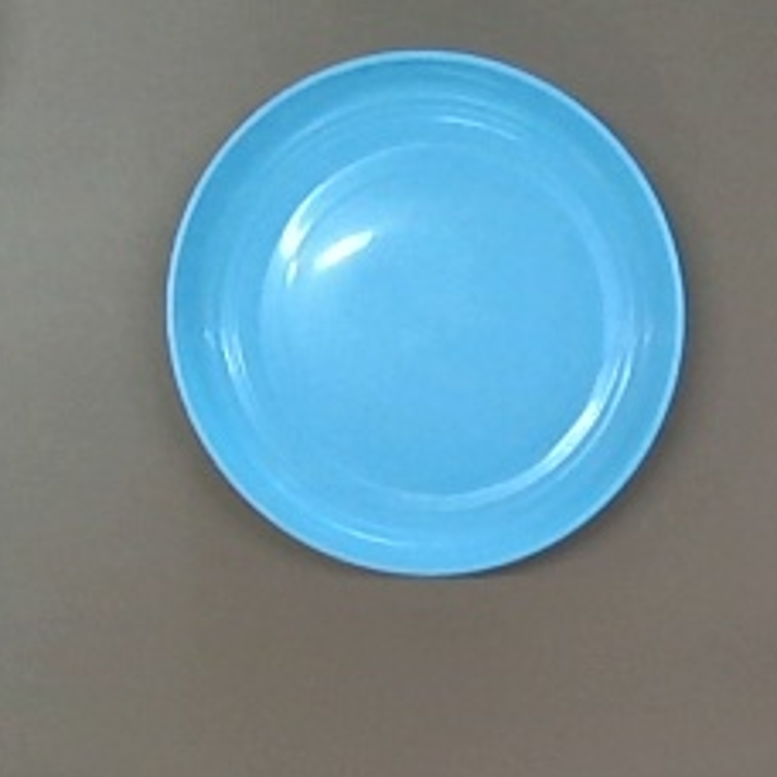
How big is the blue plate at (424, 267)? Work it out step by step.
Physical size ~ 20.0 cm
Opposite edges: (425, 56), (425, 574)
Size in the image = 574 - 56 = 518 px
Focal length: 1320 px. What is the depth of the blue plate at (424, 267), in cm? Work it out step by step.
Depth = focal length * physical size / size in the image = 1320 * 20.0 / 518 = 51.0 cm
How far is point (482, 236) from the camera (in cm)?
52.0
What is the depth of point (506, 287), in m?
0.523
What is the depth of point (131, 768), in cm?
55.6
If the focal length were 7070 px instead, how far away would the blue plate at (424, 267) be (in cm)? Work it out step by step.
Depth = focal length * physical size / size in the image = 7070 * 20.0 / 518 = 273.0 cm
